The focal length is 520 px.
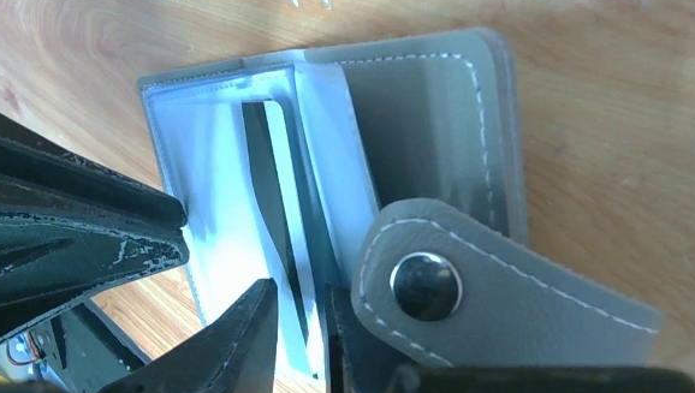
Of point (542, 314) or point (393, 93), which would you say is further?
point (393, 93)

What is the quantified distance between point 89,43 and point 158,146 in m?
0.065

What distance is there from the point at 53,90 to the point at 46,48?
20 millimetres

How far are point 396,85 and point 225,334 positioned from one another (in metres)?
0.064

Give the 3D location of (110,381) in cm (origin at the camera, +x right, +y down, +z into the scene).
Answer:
(-16.7, 13.0, 34.6)

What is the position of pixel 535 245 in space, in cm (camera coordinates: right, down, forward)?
(4.0, 1.1, 11.2)

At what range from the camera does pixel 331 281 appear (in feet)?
0.458

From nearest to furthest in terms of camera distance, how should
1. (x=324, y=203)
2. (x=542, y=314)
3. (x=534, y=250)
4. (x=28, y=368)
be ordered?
(x=542, y=314) < (x=534, y=250) < (x=324, y=203) < (x=28, y=368)

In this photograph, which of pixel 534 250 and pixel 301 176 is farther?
pixel 301 176

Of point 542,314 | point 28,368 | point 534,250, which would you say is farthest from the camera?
point 28,368

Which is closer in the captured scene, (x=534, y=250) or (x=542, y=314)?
(x=542, y=314)

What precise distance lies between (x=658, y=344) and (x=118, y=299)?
0.868 ft

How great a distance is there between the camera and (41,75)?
24.5 centimetres

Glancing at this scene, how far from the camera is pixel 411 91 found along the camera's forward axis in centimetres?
11.3

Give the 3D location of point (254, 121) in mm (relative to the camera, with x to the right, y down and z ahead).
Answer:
(-25, -20, 139)

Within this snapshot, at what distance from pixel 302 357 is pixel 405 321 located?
73 millimetres

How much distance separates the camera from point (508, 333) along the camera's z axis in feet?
0.290

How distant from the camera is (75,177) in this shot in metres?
0.147

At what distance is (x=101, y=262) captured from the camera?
0.149 metres

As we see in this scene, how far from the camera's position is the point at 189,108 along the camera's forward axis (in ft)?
0.514

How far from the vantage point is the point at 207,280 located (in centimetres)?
18.2

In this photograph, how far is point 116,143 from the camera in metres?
0.219

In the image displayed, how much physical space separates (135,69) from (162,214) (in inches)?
2.42
